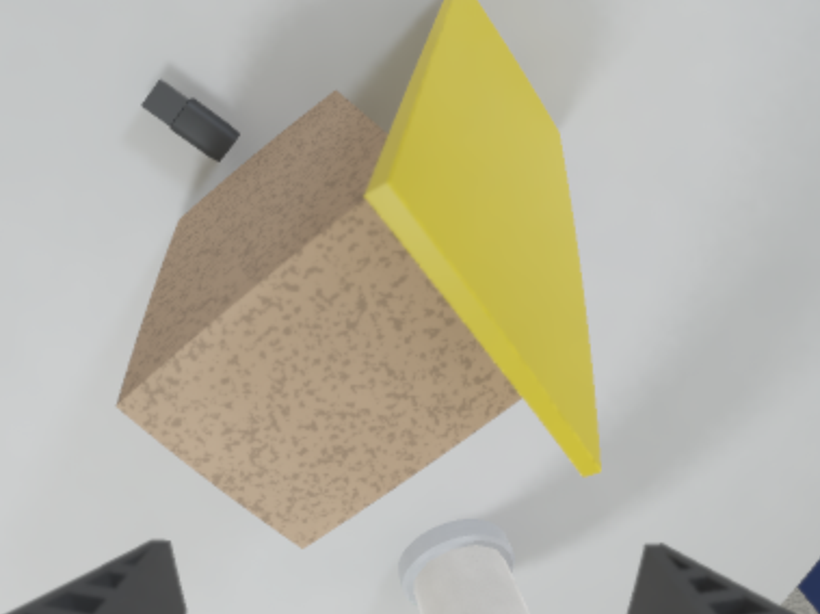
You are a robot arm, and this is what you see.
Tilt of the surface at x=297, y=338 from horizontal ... 0°
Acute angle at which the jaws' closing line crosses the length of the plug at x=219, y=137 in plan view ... 42°
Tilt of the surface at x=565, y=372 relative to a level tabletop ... 65°
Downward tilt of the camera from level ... 61°
